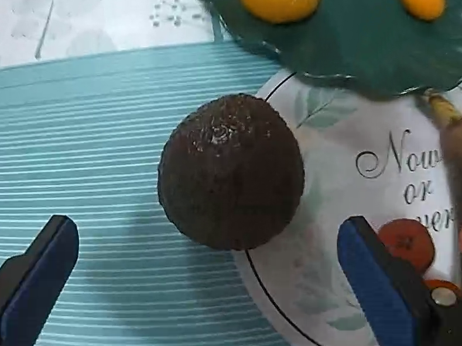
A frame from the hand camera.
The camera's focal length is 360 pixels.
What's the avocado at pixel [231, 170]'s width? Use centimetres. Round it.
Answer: It measures about 6 cm.
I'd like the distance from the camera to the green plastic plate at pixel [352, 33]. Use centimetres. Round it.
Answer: Around 22 cm.
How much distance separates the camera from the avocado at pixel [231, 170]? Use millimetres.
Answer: Around 124 mm.
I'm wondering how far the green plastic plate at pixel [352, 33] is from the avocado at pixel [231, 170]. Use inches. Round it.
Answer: Roughly 6 in in a straight line.
